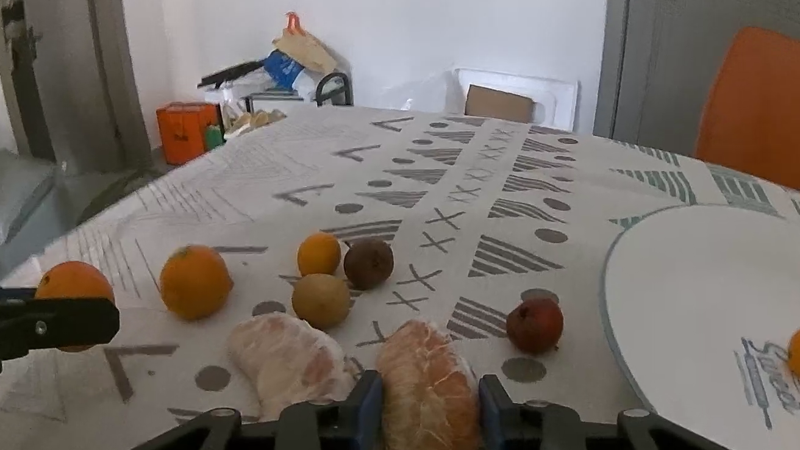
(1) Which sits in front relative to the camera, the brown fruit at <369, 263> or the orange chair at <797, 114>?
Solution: Closer: the brown fruit
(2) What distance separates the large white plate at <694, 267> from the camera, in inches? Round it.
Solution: The camera is 8 in from the large white plate at <694, 267>.
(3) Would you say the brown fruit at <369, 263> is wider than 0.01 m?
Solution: Yep.
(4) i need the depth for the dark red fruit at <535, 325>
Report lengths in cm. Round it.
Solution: The camera is 19 cm from the dark red fruit at <535, 325>.
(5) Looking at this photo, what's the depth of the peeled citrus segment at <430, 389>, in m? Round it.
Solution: About 0.13 m.
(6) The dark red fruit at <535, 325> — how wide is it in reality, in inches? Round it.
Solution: I'd estimate 1 in.
